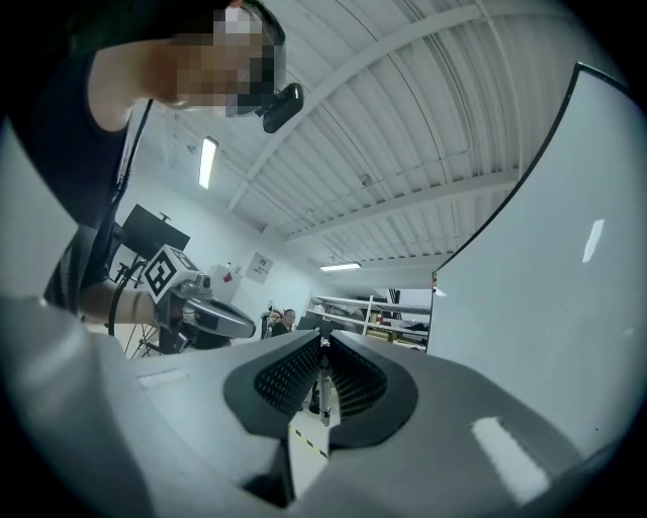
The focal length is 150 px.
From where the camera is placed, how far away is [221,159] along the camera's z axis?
1.88 meters

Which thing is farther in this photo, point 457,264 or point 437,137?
point 437,137

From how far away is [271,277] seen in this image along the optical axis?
3.27 m

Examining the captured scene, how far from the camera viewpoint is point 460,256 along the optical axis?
1.981 ft

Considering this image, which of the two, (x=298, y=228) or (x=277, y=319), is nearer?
(x=277, y=319)

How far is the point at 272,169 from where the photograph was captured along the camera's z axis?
1.93 metres

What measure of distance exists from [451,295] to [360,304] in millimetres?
2564

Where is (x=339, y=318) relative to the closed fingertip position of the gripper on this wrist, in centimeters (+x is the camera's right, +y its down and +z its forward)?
(29.1, 127.7, 311.9)

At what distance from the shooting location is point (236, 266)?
111.89 inches

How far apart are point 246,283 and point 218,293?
26.14 inches

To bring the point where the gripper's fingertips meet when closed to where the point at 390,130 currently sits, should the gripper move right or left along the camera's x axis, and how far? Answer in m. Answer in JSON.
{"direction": "right", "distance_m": 0.594}

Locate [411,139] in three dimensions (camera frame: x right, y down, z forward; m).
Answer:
(0.789, -1.092, 1.093)

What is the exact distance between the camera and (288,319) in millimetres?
2231

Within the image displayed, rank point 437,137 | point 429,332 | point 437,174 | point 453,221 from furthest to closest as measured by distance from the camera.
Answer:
point 453,221 → point 437,174 → point 437,137 → point 429,332

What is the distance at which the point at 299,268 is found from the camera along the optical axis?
3849 millimetres

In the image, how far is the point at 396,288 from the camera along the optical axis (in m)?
3.45

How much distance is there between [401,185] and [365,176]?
443 mm

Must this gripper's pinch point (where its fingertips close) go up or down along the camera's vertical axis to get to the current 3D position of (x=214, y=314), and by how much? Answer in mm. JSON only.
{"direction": "down", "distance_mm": 26}

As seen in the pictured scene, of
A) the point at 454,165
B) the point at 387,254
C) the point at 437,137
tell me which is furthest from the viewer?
the point at 387,254

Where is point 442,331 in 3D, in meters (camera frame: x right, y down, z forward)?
(0.589, 0.374, 0.625)

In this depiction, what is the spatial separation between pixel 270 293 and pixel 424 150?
350.1 centimetres

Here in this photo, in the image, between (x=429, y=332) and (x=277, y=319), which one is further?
(x=277, y=319)

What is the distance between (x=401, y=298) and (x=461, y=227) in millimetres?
3788

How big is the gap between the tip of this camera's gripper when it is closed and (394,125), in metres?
1.66

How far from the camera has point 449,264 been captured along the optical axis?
704 mm

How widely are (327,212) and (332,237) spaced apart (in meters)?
0.72

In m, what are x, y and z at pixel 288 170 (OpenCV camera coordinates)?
(-0.510, -1.183, 1.886)
